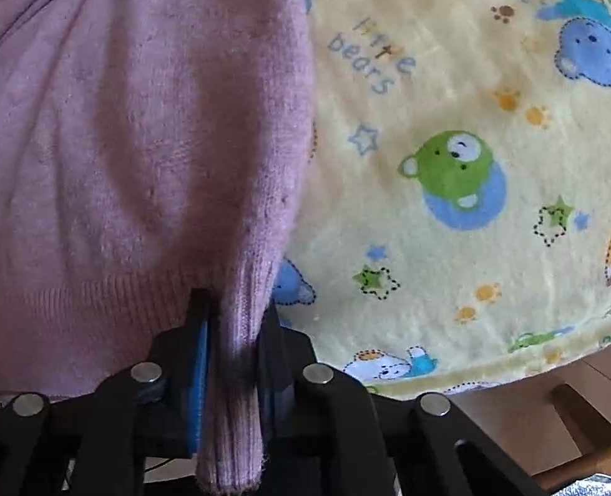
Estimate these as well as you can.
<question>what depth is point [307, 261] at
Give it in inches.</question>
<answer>4.4 inches</answer>
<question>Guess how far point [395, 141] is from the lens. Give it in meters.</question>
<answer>0.100 meters</answer>
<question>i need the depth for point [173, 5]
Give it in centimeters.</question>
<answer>14.9 centimeters</answer>
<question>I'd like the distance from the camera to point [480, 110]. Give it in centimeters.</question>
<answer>9.0 centimeters</answer>
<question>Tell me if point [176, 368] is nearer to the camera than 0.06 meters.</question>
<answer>No</answer>
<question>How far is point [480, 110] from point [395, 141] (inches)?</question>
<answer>1.0 inches</answer>
